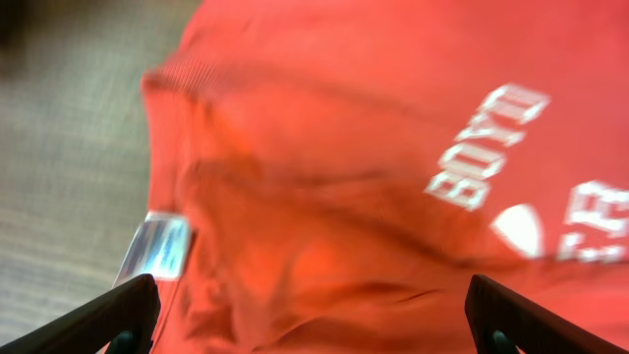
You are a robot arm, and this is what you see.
how far till the fingertips are even with the red cloth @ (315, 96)
Use cm. A rough figure will do.
=> approx. 12 cm
To point the jaws dead-on at the red cloth, how much should they move horizontally and vertically in the gripper's own frame, in cm? A rough figure will do.
=> 0 cm right and 3 cm up
